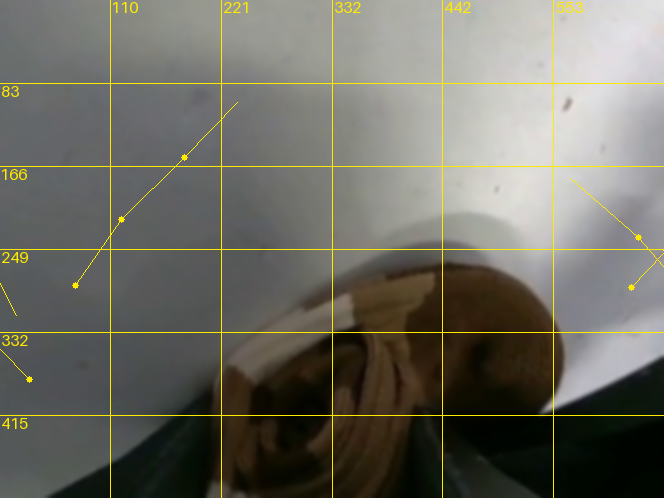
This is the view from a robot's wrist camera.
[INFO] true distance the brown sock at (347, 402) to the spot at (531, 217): 7 cm
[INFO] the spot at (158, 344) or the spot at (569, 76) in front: the spot at (158, 344)
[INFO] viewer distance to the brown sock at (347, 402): 13 cm
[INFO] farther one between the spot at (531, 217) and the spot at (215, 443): the spot at (531, 217)
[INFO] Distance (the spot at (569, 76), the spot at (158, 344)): 10 cm
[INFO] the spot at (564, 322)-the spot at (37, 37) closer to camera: the spot at (37, 37)
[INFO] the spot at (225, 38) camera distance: 10 cm
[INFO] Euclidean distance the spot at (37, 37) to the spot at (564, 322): 18 cm
